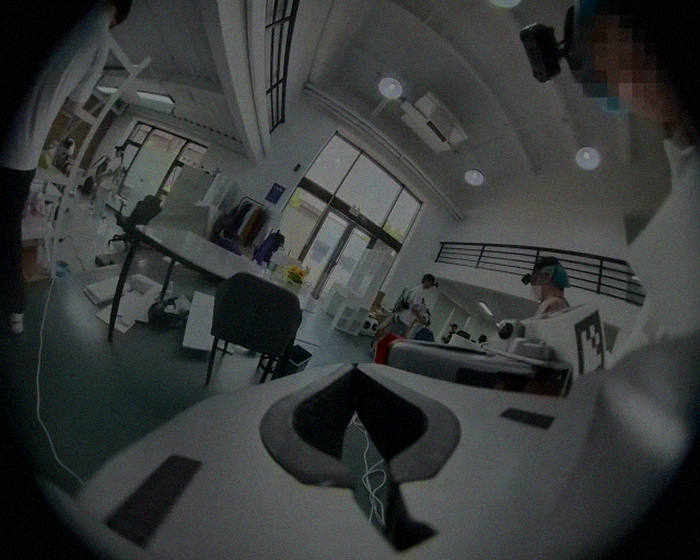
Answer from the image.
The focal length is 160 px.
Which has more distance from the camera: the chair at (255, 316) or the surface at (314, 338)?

surface at (314, 338)

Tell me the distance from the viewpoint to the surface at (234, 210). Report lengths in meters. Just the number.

2.96

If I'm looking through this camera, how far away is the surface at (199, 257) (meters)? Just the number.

0.68

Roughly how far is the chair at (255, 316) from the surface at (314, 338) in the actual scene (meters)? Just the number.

1.72

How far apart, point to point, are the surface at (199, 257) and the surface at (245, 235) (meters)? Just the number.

2.79

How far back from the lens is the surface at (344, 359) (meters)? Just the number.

2.11

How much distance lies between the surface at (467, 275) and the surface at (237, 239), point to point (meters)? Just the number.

5.59

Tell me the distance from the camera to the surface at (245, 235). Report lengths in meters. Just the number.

2.97

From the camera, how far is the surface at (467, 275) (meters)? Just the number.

3.92

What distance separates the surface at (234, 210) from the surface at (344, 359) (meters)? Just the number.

3.64

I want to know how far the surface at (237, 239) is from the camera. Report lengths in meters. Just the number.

2.98

